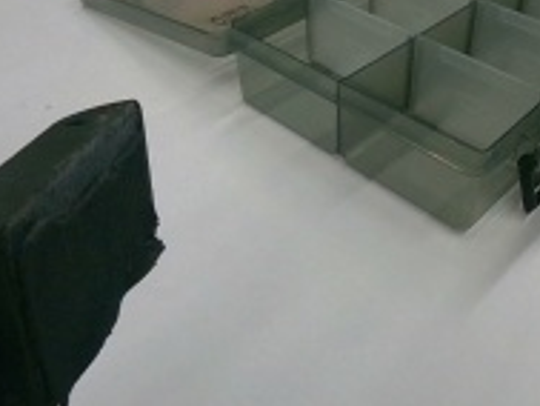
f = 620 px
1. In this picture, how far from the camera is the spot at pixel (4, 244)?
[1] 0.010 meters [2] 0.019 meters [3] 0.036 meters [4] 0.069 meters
[4]
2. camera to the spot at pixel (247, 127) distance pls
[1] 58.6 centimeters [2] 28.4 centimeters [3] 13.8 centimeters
[2]
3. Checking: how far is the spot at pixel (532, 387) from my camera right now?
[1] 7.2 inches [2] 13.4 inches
[1]
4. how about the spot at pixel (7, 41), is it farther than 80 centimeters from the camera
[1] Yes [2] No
[2]
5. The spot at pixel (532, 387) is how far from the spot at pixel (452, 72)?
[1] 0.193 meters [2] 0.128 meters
[2]
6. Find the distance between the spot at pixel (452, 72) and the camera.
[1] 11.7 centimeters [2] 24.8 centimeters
[2]
